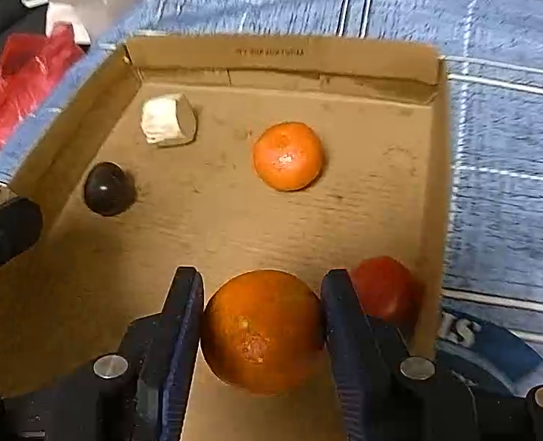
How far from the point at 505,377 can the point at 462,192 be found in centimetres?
9.4

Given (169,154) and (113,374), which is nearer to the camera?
(113,374)

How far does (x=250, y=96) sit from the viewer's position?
0.882 feet

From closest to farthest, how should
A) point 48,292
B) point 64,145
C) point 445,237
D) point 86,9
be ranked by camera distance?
point 445,237 → point 48,292 → point 64,145 → point 86,9

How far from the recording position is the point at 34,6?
2.694 feet

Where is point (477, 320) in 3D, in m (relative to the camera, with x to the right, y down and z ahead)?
(0.086, 0.044, 0.174)

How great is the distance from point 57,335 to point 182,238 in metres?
0.079

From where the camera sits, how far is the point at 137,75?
28.7 cm

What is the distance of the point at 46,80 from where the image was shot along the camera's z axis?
1.986ft

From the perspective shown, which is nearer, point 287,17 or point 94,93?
point 94,93

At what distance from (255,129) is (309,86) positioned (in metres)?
0.043

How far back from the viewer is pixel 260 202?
0.732ft

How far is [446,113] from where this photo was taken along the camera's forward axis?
0.201 metres

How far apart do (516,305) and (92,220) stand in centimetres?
21.4

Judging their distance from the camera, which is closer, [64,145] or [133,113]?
[64,145]

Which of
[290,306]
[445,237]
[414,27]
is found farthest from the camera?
[414,27]

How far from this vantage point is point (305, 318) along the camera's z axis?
0.354ft

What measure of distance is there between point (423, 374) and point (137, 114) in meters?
0.250

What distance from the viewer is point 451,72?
256 millimetres

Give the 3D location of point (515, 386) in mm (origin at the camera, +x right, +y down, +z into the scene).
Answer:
(97, 69, 155)

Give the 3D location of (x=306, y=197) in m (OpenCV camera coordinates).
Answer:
(0.017, -0.011, 0.220)

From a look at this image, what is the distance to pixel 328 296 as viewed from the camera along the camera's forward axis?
0.108 meters

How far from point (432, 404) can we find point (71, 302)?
0.186 metres
